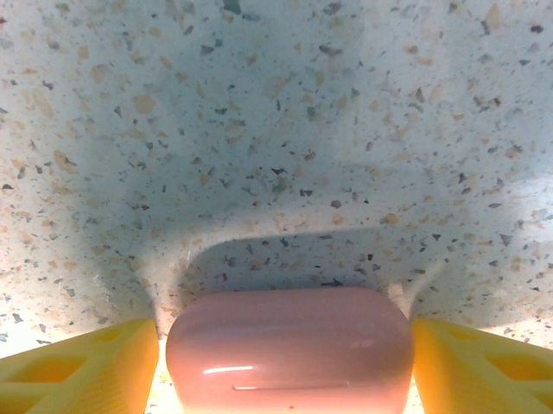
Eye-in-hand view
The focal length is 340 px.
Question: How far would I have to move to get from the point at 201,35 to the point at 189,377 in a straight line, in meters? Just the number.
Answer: 0.074

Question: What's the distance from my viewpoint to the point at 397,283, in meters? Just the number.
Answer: 0.089

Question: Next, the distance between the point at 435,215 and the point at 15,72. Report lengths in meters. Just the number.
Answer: 0.098

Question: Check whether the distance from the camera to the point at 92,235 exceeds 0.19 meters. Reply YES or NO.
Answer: NO

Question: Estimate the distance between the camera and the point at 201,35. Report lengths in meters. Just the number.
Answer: 0.067

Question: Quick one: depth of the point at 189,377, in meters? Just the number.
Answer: 0.077

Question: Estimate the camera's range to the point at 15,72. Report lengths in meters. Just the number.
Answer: 0.070

